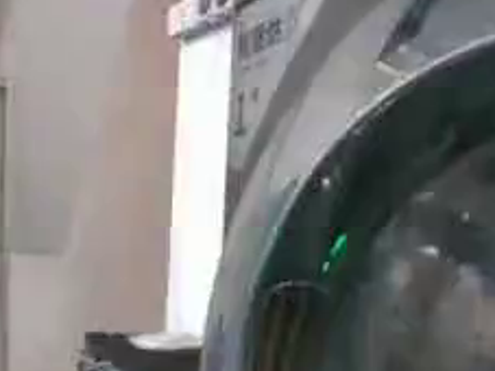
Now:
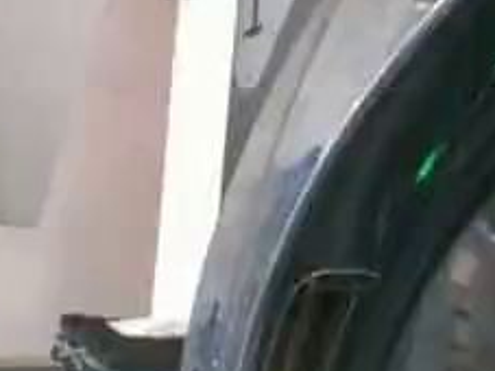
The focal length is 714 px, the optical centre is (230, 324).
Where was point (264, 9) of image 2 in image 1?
[245, 119]
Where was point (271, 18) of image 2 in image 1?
[249, 126]
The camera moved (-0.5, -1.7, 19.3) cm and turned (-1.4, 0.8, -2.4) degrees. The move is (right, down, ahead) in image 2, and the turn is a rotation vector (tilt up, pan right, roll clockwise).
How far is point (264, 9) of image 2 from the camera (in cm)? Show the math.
Same point in image 1: (245, 119)
Lens distortion: small
Corrected for the turn = (245, 119) rotated by (1.4, -0.8, 2.4) degrees = (244, 101)
Disparity in y = 101 - 9 = 92 px
Pixels from centre = 101 - 324 = -223 px
Depth = (focal length × move down - pixels from centre × move ahead) / disparity = (714 × (-1.7) - (-223) × 19.3) / 92 = (-1213.8 - (-4303.9)) / 92 = 3090.1 / 92 = 33.6 cm
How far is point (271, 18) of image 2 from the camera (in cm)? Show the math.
Same point in image 1: (249, 126)
Lens distortion: small
Corrected for the turn = (249, 126) rotated by (1.4, -0.8, 2.4) degrees = (248, 108)
Disparity in y = 108 - 18 = 90 px
Pixels from centre = 108 - 324 = -216 px
Depth = (focal length × move down - pixels from centre × move ahead) / disparity = (714 × (-1.7) - (-216) × 19.3) / 90 = (-1213.8 - (-4168.8)) / 90 = 2955 / 90 = 32.8 cm
